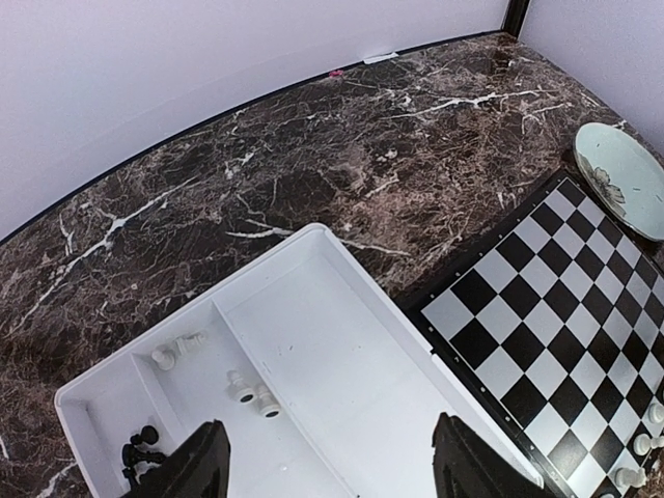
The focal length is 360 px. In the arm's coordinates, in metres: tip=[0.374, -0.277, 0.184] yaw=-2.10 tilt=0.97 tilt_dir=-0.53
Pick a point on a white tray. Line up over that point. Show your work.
White tray: pixel (301, 321)
Going straight down, the gripper lands at: (330, 444)
Offset right in the image ≈ -0.023 m
Offset up in the image ≈ 0.098 m
Image right, in the arm's axes = (cos(yaw), sin(yaw)) = (cos(-2.10), sin(-2.10)) = (-0.505, -0.863)
Image up, in the arm's axes = (-sin(yaw), cos(yaw)) = (0.863, -0.505)
Move = offset right × image right + offset up × image up = -0.023 × (-0.505, -0.863) + 0.098 × (0.863, -0.505) = (0.096, -0.030) m
Target = tip + move = (0.374, -0.277) + (0.096, -0.030) = (0.470, -0.307) m
Length of the move = √(0.096² + (-0.030)²) = 0.101 m
Already lined up (within 0.02 m)? 0.101 ≥ 0.02, so no
